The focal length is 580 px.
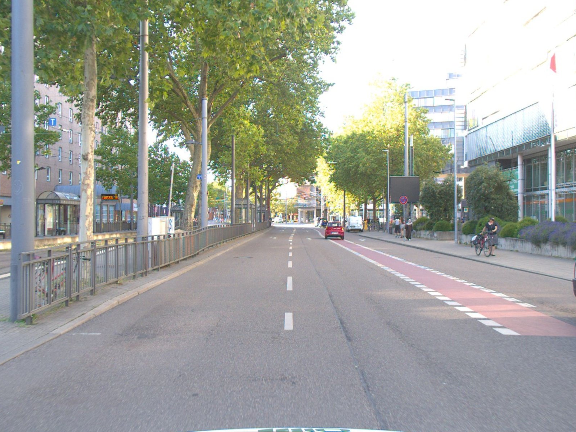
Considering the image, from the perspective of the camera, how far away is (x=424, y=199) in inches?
1751

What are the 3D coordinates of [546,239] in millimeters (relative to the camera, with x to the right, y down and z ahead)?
(10655, 909, 24282)

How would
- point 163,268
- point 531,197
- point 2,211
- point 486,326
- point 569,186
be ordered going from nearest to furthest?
point 486,326
point 163,268
point 569,186
point 531,197
point 2,211

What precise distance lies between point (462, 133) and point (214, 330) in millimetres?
58199

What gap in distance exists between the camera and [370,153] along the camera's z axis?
3154 inches

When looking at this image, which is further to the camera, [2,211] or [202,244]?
[2,211]

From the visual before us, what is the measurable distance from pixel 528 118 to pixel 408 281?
115 feet

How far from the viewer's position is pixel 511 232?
28837mm

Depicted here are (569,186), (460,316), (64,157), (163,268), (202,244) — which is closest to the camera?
(460,316)

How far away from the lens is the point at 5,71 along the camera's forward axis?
9293mm

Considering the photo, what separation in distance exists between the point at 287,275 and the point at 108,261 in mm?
5454

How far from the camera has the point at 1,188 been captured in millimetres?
59287

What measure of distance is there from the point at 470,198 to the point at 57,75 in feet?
93.1

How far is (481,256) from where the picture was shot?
24999 mm

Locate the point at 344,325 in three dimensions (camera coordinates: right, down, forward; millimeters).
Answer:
(815, 1495, 8390)

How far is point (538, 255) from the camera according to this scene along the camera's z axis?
23.7 m

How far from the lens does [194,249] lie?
21.8m

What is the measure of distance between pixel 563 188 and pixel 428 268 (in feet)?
95.9

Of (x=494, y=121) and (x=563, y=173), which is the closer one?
(x=563, y=173)

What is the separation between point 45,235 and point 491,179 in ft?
99.7

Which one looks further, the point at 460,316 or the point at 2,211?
the point at 2,211

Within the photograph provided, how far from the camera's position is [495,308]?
10.2 metres

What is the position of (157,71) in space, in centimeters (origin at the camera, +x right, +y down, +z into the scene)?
(-299, -317, 1326)
